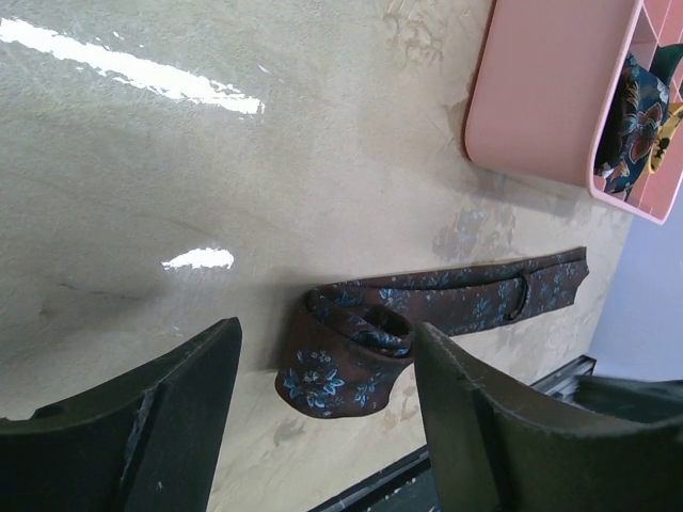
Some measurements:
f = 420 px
viewer distance to the surface at (128, 384): 87 millimeters
further back: the surface at (440, 470) or the surface at (205, 145): the surface at (205, 145)
which nearer the surface at (332, 18) vs the surface at (77, 370): the surface at (77, 370)
